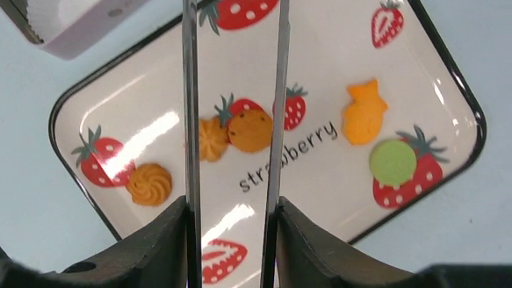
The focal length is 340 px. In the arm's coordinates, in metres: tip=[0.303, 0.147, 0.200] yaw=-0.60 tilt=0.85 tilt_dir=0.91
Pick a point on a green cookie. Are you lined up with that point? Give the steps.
Green cookie: pixel (392, 158)
Where the gripper would land, going straight down: (222, 173)
Offset right in the image ≈ 0.164 m
Offset up in the image ≈ 0.013 m
Image right, in the arm's axes = (cos(yaw), sin(yaw)) = (cos(-0.60), sin(-0.60)) = (0.825, -0.565)
Image up, in the arm's axes = (-sin(yaw), cos(yaw)) = (0.565, 0.825)
Move = offset right × image right + offset up × image up = 0.164 × (0.825, -0.565) + 0.013 × (0.565, 0.825) = (0.143, -0.082) m
Target = tip + move = (0.303, 0.147) + (0.143, -0.082) = (0.446, 0.065) m
Distance to move = √(0.143² + (-0.082)²) = 0.165 m
Lined up (within 0.02 m)? 0.165 ≥ 0.02, so no
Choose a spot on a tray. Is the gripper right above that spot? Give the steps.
Tray: pixel (363, 29)
Where the gripper would land, going straight down: (222, 173)
Offset right in the image ≈ 0.135 m
Offset up in the image ≈ 0.136 m
Image right, in the arm's axes = (cos(yaw), sin(yaw)) = (cos(-0.60), sin(-0.60)) = (0.825, -0.565)
Image up, in the arm's axes = (-sin(yaw), cos(yaw)) = (0.565, 0.825)
Move = offset right × image right + offset up × image up = 0.135 × (0.825, -0.565) + 0.136 × (0.565, 0.825) = (0.188, 0.036) m
Target = tip + move = (0.303, 0.147) + (0.188, 0.036) = (0.491, 0.183) m
Distance to move = √(0.188² + 0.036²) = 0.191 m
Lined up (within 0.02 m)? 0.191 ≥ 0.02, so no
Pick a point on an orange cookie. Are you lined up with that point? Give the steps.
Orange cookie: pixel (149, 184)
Where the gripper would land, going straight down: (222, 173)
Offset right in the image ≈ -0.069 m
Offset up in the image ≈ -0.011 m
Image right, in the arm's axes = (cos(yaw), sin(yaw)) = (cos(-0.60), sin(-0.60)) = (0.825, -0.565)
Image up, in the arm's axes = (-sin(yaw), cos(yaw)) = (0.565, 0.825)
Move = offset right × image right + offset up × image up = -0.069 × (0.825, -0.565) + (-0.011) × (0.565, 0.825) = (-0.063, 0.030) m
Target = tip + move = (0.303, 0.147) + (-0.063, 0.030) = (0.240, 0.177) m
Distance to move = √((-0.063)² + 0.030²) = 0.070 m
Lined up (within 0.02 m)? 0.070 ≥ 0.02, so no
